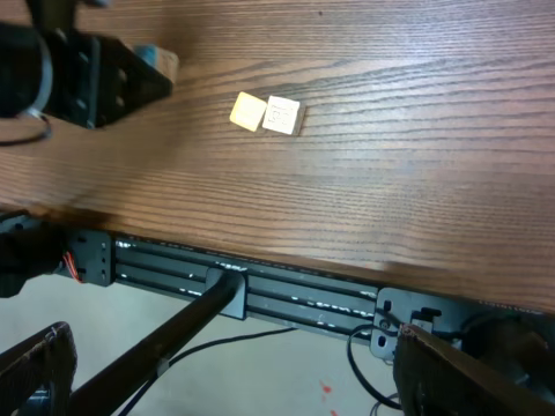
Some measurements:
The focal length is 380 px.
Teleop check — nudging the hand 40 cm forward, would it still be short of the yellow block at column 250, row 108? no
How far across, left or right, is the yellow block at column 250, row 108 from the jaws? I'd say 1.5 cm right.
